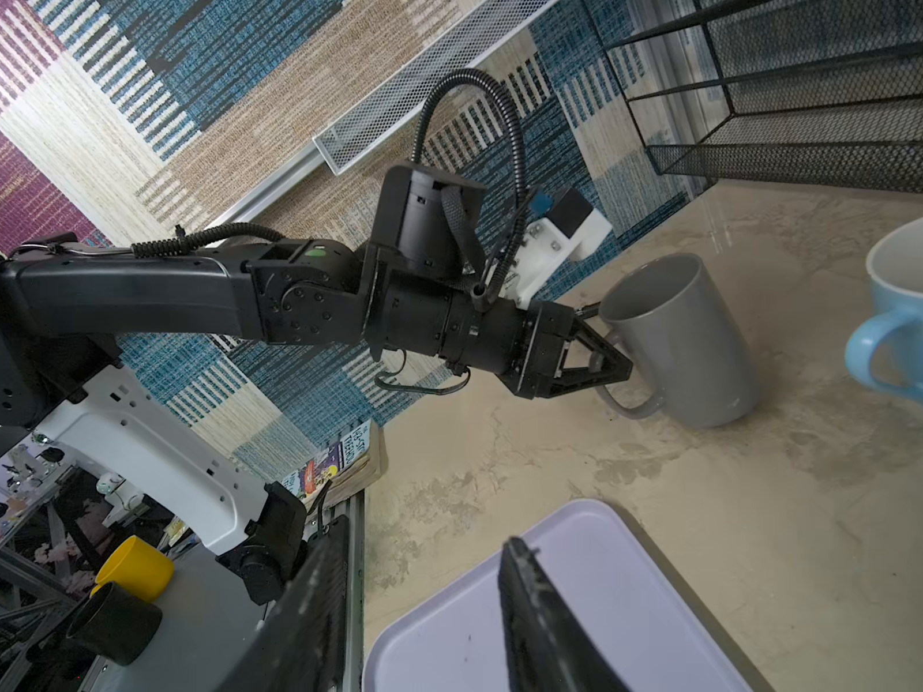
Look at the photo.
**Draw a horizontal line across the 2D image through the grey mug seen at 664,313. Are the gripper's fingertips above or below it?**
Below.

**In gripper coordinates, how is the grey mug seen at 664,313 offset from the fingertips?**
Right by 178 mm, down by 22 mm, forward by 195 mm.

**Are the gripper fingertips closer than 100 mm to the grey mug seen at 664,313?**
Nope.

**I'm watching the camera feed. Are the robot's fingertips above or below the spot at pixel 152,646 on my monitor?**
Above.

